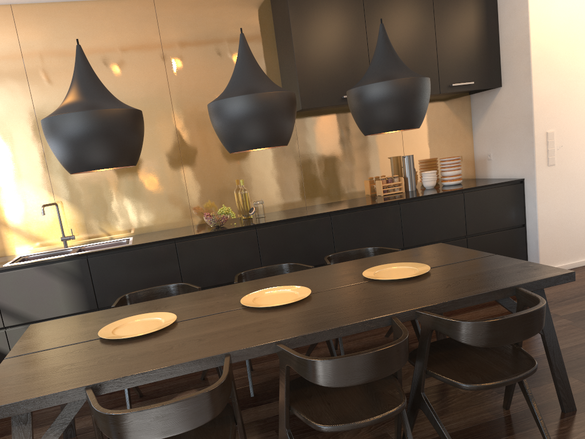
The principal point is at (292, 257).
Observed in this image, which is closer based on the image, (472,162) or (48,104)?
(48,104)

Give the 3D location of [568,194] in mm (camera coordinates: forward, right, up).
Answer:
(4588, 2504, 571)

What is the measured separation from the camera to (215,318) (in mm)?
2331

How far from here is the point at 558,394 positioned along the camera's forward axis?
94.4 inches

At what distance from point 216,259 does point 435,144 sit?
2.60m

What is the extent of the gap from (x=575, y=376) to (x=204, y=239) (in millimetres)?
2592

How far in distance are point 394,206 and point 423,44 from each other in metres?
1.44

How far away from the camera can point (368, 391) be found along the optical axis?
2.03 metres

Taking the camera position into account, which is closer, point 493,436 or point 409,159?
point 493,436

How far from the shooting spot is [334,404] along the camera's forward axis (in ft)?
6.46

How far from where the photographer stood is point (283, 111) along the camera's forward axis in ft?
7.25

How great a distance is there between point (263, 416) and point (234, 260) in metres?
1.49

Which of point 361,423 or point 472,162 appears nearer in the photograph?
point 361,423

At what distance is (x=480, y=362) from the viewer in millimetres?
2156

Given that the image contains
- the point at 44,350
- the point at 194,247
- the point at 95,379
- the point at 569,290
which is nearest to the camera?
the point at 95,379

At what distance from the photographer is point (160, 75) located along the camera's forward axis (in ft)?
13.9

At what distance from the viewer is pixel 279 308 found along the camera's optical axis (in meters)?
2.34

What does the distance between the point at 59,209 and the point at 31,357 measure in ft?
7.70

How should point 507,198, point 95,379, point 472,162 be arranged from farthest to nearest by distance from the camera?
point 472,162 > point 507,198 > point 95,379

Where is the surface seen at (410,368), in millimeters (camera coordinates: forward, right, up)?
(3099, 724, -680)

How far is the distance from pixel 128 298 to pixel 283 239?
1361mm

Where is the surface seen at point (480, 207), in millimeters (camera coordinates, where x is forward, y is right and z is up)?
(4510, 1676, 444)

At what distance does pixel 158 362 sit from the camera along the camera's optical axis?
1877 millimetres
